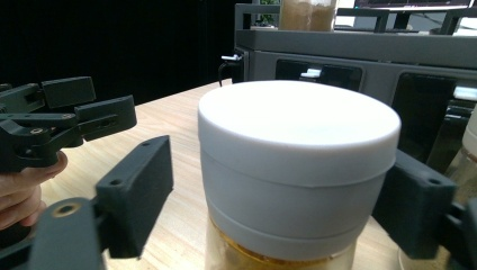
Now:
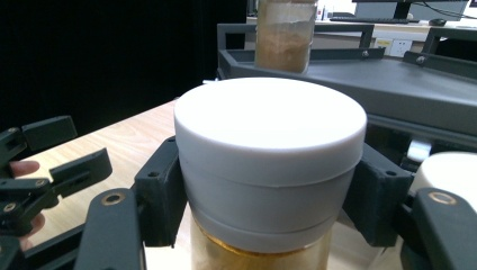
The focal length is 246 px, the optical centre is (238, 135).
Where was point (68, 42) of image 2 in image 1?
[76, 40]
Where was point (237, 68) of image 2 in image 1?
[262, 32]
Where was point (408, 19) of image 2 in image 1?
[408, 30]
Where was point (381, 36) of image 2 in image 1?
hidden
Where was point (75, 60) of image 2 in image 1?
[82, 58]
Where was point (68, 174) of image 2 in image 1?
[94, 114]
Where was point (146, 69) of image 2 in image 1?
[151, 71]
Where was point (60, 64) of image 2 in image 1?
[67, 61]
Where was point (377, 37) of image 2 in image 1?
hidden
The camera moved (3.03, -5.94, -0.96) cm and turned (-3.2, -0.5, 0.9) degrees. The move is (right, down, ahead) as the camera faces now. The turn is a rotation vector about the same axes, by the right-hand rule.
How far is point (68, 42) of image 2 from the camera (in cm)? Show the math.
Match in image 1: (76, 40)
Lens distortion: small
Without the rotation = (76, 40) rotated by (3.2, 0.5, -0.9) degrees = (74, 27)
Disparity in y = 27 - 42 = -15 px
Pixels from centre = 27 - 135 = -108 px
Depth = (focal length * move down - pixels from centre * move ahead) / disparity = (246 * (-5.94) - (-108) * (-0.96)) / (-15) = (-1461.24 - 103.68) / (-15) = -1564.92 / (-15) = 104.3 cm
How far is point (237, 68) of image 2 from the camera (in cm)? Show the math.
Match in image 1: (262, 32)
Lens distortion: small
Without the rotation = (262, 32) rotated by (3.2, 0.5, -0.9) degrees = (263, 15)
Disparity in y = 15 - 68 = -53 px
Pixels from centre = 15 - 135 = -120 px
Depth = (focal length * move down - pixels from centre * move ahead) / disparity = (246 * (-5.94) - (-120) * (-0.96)) / (-53) = (-1461.24 - 115.2) / (-53) = -1576.44 / (-53) = 29.7 cm
